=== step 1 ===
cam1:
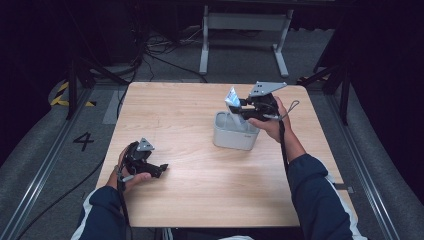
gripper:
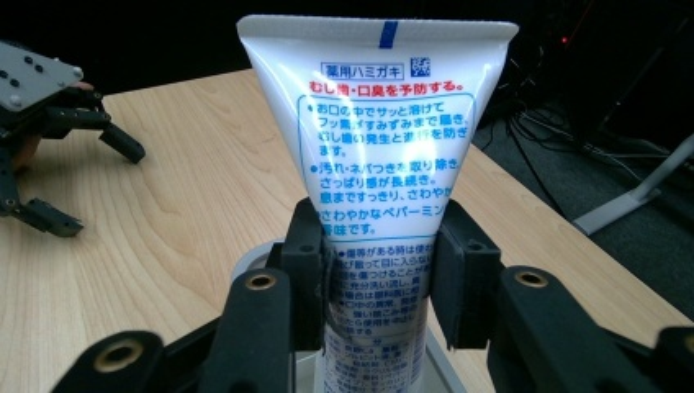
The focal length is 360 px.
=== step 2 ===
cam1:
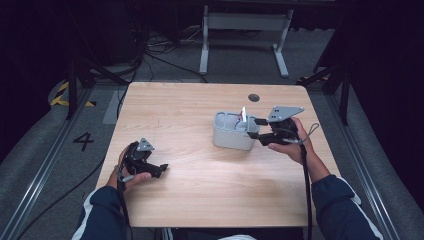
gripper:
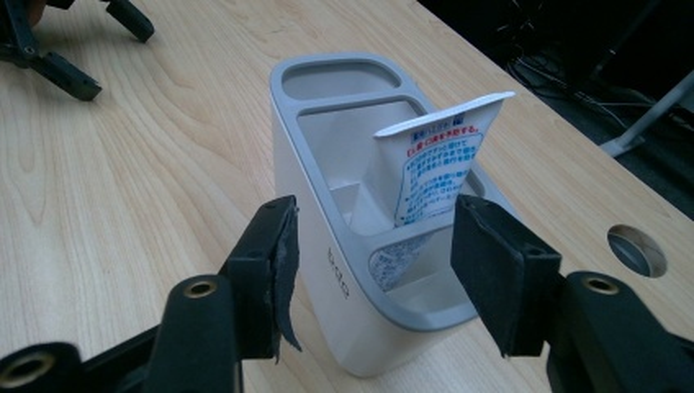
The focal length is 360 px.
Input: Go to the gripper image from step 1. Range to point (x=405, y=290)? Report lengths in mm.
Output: It's about 87 mm away.
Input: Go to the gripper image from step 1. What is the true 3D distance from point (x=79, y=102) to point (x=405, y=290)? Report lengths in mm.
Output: About 362 mm.
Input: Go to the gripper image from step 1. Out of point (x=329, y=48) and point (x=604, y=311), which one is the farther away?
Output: The farther one is point (x=604, y=311).
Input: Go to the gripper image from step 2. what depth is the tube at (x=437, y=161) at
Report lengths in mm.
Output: 138 mm or so.
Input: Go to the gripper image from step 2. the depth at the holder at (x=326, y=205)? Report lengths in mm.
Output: About 139 mm from the camera.
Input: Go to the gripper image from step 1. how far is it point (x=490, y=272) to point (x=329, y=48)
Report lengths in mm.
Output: That's roughly 58 mm.
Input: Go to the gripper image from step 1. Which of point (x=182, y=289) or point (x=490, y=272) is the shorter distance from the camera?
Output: It looks like point (x=490, y=272) is nearer.
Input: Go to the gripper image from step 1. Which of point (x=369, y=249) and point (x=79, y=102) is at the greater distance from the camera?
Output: That's point (x=79, y=102).
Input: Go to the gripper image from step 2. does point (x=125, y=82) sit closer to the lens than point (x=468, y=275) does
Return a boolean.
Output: false
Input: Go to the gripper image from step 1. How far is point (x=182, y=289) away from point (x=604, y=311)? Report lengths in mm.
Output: They're about 355 mm apart.
